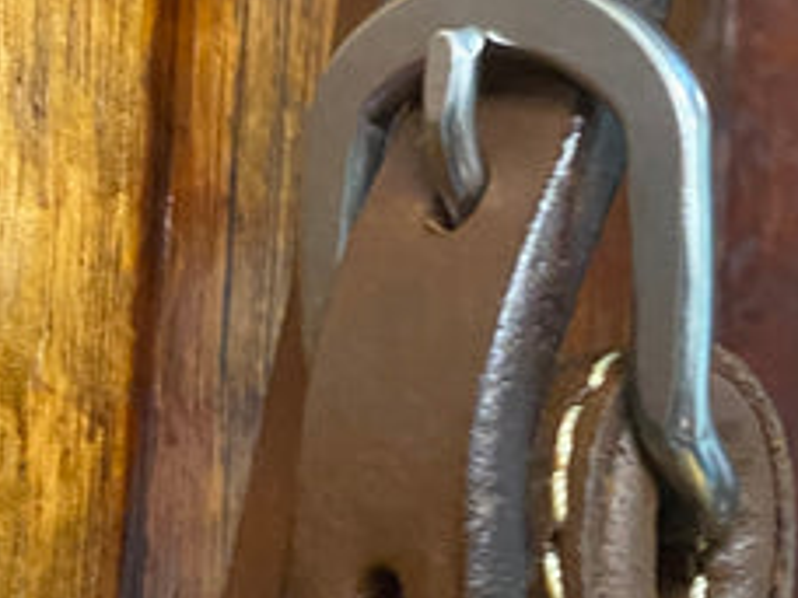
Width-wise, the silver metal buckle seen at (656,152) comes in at 2.8 cm.
